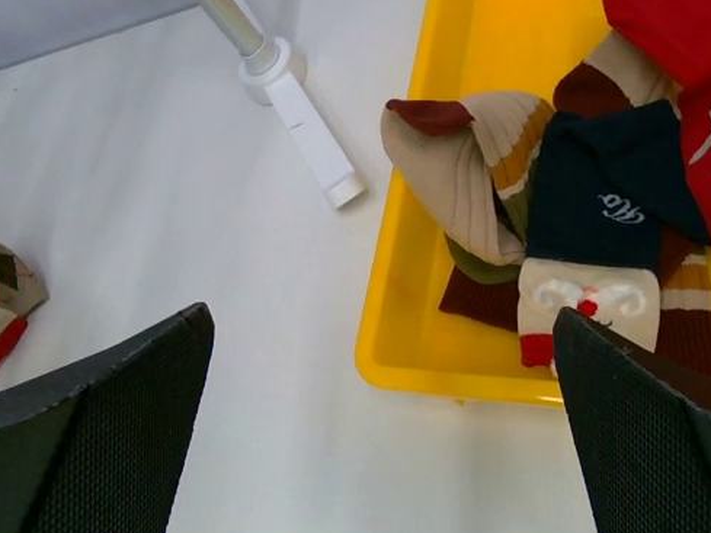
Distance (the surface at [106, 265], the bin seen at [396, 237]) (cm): 30.4
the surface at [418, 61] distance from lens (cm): 38.2
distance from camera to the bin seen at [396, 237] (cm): 33.3
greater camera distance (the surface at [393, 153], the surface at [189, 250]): surface at [189, 250]
